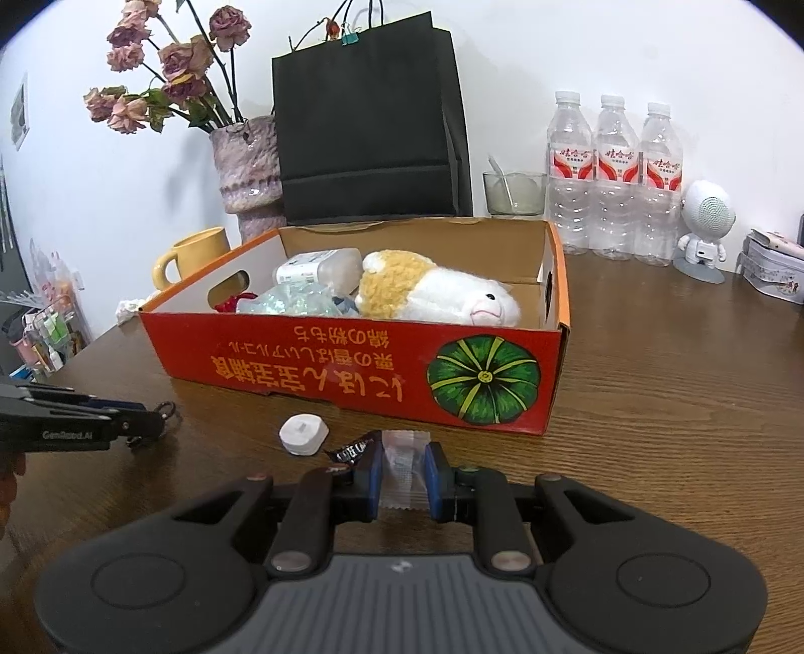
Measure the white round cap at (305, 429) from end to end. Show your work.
True span ≈ 2.8 cm
Opposite edges: (291, 454), (314, 414)
Span in pixels = sqrt((314 - 291)^2 + (454 - 414)^2) = 46 px
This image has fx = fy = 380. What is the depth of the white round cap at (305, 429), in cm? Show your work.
Depth = focal length * true span / span in pixels = 380 * 2.8 / 46 = 23.1 cm
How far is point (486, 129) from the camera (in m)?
0.45
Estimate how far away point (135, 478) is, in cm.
20.1
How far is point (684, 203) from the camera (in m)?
0.35
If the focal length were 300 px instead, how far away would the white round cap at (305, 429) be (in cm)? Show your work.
Depth = focal length * true span / span in pixels = 300 * 2.8 / 46 = 18.3 cm
